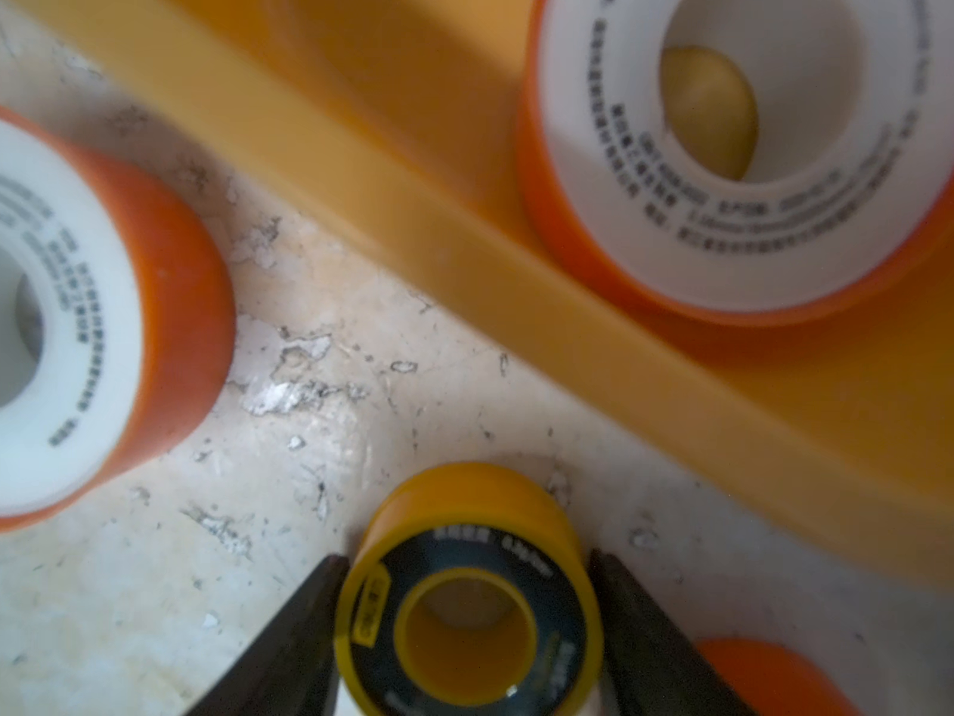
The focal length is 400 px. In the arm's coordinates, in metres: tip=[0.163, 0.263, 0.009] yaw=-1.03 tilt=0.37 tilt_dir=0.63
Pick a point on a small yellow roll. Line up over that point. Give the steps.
Small yellow roll: pixel (471, 508)
Spot straight below the gripper: (457, 578)
Offset right in the picture ≈ 0.003 m
Offset up in the picture ≈ 0.025 m
Picture right, in the arm's axes = (cos(yaw), sin(yaw)) = (cos(-1.03), sin(-1.03)) = (0.515, -0.857)
Picture up, in the arm's axes = (-sin(yaw), cos(yaw)) = (0.857, 0.515)
Move = offset right × picture right + offset up × picture up = 0.003 × (0.515, -0.857) + 0.025 × (0.857, 0.515) = (0.023, 0.010) m
New position = tip + move = (0.163, 0.263) + (0.023, 0.010) = (0.186, 0.273) m
Length of the move = √(0.023² + 0.010²) = 0.025 m
Lined up before the move (within 0.02 m)? 0.025 ≥ 0.02, so no
